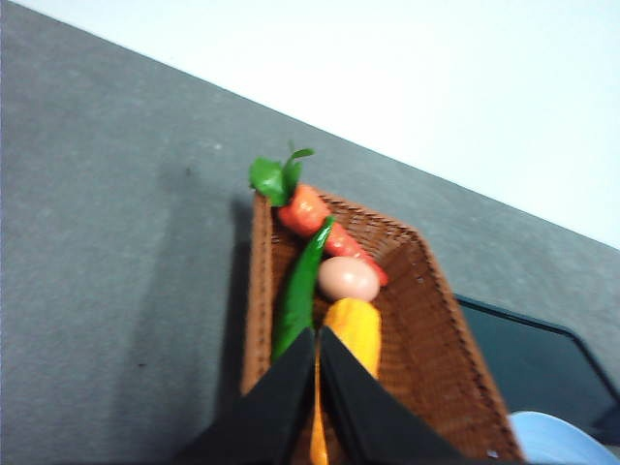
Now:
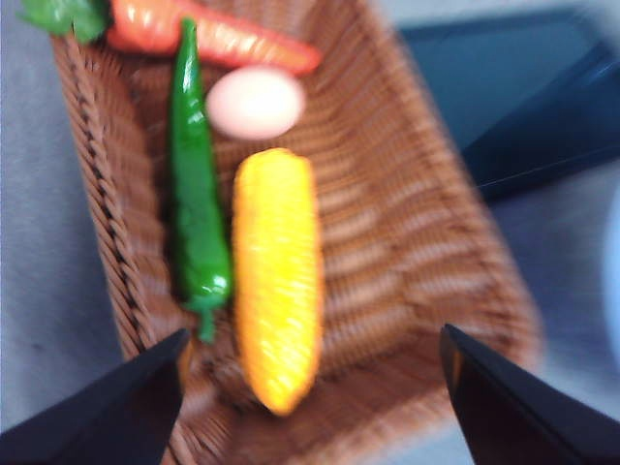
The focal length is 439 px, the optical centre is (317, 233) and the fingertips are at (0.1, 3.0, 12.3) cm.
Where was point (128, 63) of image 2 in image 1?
[276, 235]
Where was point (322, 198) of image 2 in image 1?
[382, 348]
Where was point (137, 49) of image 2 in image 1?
[293, 223]
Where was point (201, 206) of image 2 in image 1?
[302, 313]
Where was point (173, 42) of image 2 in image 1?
[316, 226]
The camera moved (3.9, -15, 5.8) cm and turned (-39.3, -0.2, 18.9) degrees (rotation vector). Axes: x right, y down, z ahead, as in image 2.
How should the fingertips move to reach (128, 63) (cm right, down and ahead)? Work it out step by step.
In image 1: (276, 235)
Lens distortion: small
Without the rotation = (276, 235) rotated by (39.3, 0.2, -18.9) degrees = (210, -96)
Parallax in y = -96 - 63 = -159 px
Pixels from centre = -96 - 233 = -329 px
Depth = (focal length * move down - pixels from centre * move ahead) / parallax = (439 * (-15) - (-329) * 5.8) / (-159) = (-6585 - (-1908.2)) / (-159) = -4676.8 / (-159) = 29.4 cm
Right of the camera = (x - centre x) * depth / focal length = (128 - 317) * 29.4 / 439 = -12.7 cm
Down from the camera = (y - centre y) * depth / focal length = (63 - 233) * 29.4 / 439 = -11.4 cm
From the fingertips = (right, down, depth) - fingertips = (-12.7, -11.4, 29.4) - (0.1, 3.0, 12.3) = (-12.8, -14.4, 17.1) cm
Would the fingertips close on that exact spot? no
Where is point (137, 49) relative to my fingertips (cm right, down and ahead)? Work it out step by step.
In image 1: (293, 223)
Lens distortion: small
Without the rotation = (293, 223) rotated by (39.3, 0.2, -18.9) degrees = (224, -123)
Parallax in y = -123 - 49 = -172 px
Pixels from centre = -123 - 233 = -356 px
Depth = (focal length * move down - pixels from centre * move ahead) / parallax = (439 * (-15) - (-356) * 5.8) / (-172) = (-6585 - (-2064.8)) / (-172) = -4520.2 / (-172) = 26.3 cm
Right of the camera = (x - centre x) * depth / focal length = (137 - 317) * 26.3 / 439 = -10.8 cm
Down from the camera = (y - centre y) * depth / focal length = (49 - 233) * 26.3 / 439 = -11.0 cm
From the fingertips = (right, down, depth) - fingertips = (-10.8, -11.0, 26.3) - (0.1, 3.0, 12.3) = (-10.9, -14.0, 14.0) cm
Would the fingertips close on that exact spot? no
